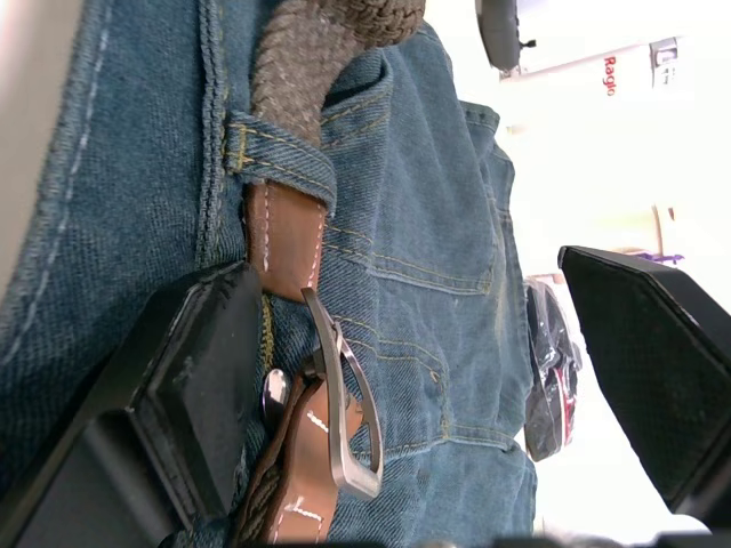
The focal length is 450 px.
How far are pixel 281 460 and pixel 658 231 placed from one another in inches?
22.16

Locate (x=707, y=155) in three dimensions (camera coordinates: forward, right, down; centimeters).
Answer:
(57.4, 44.1, -14.4)

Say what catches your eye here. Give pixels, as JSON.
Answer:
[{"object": "buckle", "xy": [344, 417]}]

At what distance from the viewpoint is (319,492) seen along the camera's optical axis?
9.6 centimetres

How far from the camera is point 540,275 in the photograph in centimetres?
54.9

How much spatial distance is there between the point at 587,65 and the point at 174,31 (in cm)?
60.3

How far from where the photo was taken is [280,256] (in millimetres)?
106

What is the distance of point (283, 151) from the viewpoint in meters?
0.106

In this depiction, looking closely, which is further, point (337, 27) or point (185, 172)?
point (337, 27)

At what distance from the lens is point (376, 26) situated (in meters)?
0.126

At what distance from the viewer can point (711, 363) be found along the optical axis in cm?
6.0

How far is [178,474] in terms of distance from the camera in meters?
0.062

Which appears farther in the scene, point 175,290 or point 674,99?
point 674,99

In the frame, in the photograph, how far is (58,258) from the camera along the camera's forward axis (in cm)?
7.1

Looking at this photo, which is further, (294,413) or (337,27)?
(337,27)

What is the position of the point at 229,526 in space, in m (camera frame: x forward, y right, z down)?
(0.087, -0.027, 0.051)

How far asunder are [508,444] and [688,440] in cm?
29.0

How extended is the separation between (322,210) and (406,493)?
0.116 metres
